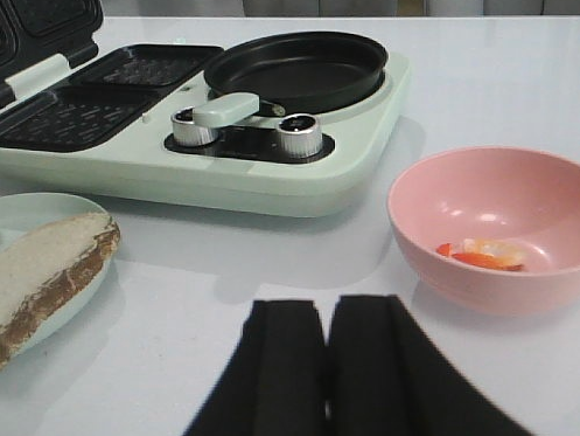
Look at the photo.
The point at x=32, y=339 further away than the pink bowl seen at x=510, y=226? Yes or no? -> no
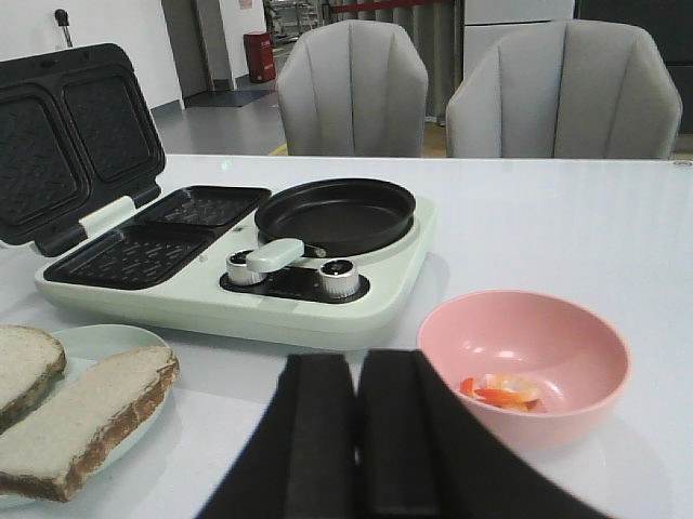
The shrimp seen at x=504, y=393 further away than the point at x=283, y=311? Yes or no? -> no
